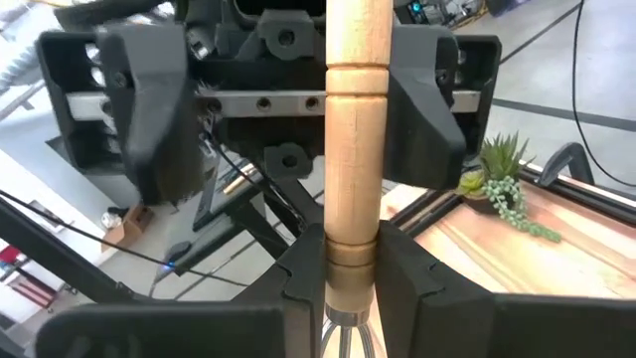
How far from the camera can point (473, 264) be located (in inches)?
21.01

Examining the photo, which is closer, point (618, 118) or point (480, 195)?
point (480, 195)

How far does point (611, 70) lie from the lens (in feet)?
6.443

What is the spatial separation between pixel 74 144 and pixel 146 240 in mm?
5554

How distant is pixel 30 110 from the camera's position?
502.1 centimetres

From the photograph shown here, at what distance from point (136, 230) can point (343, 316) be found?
20.265ft

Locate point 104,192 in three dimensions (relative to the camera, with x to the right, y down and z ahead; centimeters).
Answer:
(-370.9, 19.7, 563.5)

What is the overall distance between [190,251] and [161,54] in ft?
3.690

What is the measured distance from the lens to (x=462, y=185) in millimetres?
583

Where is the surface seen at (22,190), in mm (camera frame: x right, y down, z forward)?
(-4368, 137, 4755)

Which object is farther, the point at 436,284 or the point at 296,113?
the point at 296,113

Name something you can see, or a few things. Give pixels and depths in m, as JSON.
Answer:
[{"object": "small leafy plant", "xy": [501, 174], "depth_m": 0.537}]

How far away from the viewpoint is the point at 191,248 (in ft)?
3.721

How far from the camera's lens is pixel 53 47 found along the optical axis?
0.119 m

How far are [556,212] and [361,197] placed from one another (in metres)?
0.571

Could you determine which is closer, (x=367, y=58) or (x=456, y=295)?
(x=456, y=295)

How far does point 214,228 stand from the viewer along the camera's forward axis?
115.5 centimetres

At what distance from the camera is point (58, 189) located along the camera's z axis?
5.077 meters
